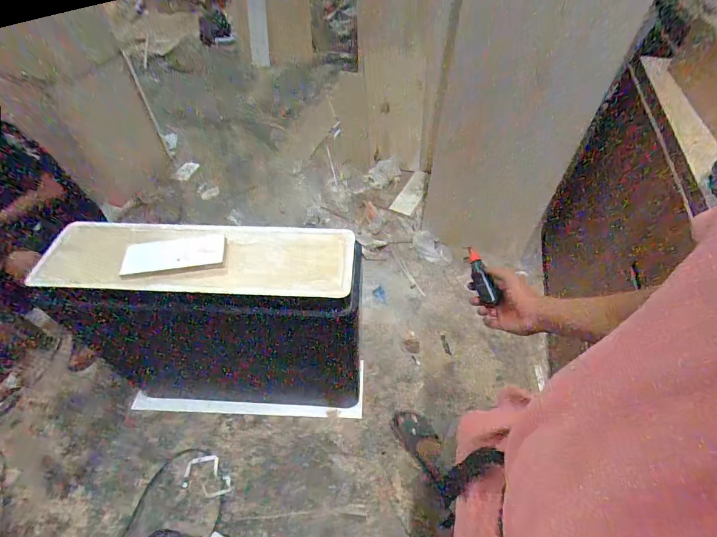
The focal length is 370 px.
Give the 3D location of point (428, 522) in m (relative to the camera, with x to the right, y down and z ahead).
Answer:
(0.210, 0.766, 1.129)

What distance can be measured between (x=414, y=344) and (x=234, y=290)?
88.5 centimetres

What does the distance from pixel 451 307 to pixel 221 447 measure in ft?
3.44

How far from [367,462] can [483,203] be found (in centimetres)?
114.2

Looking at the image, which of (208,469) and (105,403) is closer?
(208,469)

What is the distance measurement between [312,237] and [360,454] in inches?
30.69

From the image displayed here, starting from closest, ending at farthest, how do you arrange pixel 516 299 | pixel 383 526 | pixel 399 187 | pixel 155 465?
pixel 516 299 → pixel 383 526 → pixel 155 465 → pixel 399 187

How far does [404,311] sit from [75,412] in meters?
1.29

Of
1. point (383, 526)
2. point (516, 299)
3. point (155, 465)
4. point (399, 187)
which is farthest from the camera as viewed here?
point (399, 187)

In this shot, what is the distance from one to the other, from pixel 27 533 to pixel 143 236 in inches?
39.69

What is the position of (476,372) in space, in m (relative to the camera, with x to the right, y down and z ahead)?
(0.459, 0.402, 1.450)

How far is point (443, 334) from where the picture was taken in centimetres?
155.8

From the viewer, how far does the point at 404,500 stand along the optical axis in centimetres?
116.3

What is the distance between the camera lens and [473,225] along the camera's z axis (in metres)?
1.76

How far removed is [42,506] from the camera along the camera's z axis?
116.6cm

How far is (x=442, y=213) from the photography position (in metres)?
1.75

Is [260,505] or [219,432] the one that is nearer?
[260,505]

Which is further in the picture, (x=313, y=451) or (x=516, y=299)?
(x=313, y=451)

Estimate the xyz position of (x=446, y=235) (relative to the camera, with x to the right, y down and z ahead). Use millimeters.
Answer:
(423, -160, 1802)

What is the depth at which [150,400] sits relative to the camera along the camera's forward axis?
4.446ft

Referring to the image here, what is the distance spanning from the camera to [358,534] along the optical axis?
3.661 ft

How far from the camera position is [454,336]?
5.087 feet

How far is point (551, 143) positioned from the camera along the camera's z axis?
1124 millimetres
